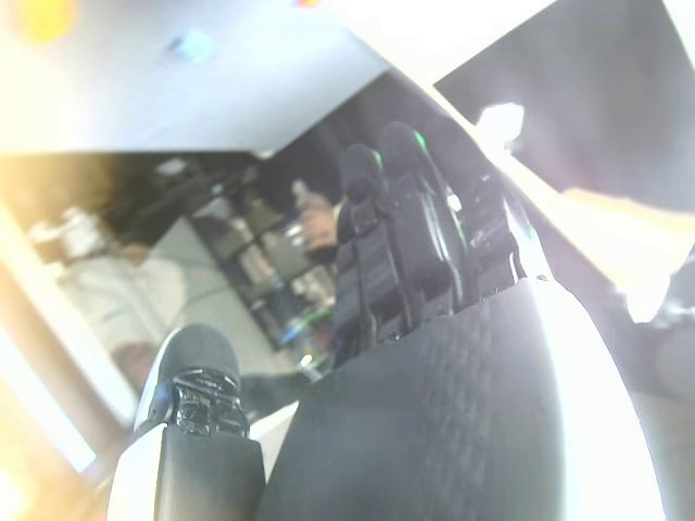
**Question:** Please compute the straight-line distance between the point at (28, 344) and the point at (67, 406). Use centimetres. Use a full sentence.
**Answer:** Between the point at (28, 344) and the point at (67, 406), the distance is 9.7 centimeters.

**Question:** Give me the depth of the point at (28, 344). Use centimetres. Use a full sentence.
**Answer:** The point at (28, 344) sits 46.1 centimeters from the camera.

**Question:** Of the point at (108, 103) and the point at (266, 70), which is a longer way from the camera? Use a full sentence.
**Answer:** Of the two, the point at (108, 103) and the point at (266, 70), the farther is the point at (266, 70).

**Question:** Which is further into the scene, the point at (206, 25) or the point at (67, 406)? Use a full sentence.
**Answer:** As for the point at (206, 25) and the point at (67, 406), the farther away is the point at (67, 406).

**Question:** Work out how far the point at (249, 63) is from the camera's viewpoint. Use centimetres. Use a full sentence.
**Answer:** The distance from the camera to the point at (249, 63) comes out to 42.9 centimeters.

